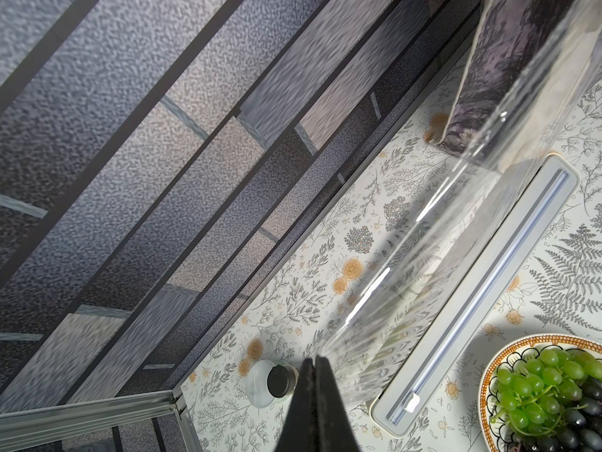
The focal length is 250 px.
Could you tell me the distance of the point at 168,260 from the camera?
0.437 metres

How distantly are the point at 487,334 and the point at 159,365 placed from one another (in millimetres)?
631

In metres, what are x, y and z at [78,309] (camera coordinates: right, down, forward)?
(-0.321, 0.113, 0.382)

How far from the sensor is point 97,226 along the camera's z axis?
341 mm

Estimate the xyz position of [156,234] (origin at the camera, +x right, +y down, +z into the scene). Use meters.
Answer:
(-0.220, 0.012, 0.400)

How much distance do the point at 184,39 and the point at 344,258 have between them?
42.1cm

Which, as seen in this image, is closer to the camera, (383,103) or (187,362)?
(383,103)

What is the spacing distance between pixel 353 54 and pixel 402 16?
0.432 ft

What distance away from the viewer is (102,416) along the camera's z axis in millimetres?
489

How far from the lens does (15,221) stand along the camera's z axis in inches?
11.31

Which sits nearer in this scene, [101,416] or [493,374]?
[493,374]

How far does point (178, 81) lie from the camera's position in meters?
0.316

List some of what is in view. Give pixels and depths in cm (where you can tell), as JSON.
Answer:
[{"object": "small dark-lidded jar", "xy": [273, 381], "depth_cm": 40.2}, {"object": "long cream box", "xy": [474, 298]}]

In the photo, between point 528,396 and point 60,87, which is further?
point 528,396

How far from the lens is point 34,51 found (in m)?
0.238

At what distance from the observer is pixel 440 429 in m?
0.368

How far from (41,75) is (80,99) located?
1.17 inches

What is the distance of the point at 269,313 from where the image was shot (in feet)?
1.854
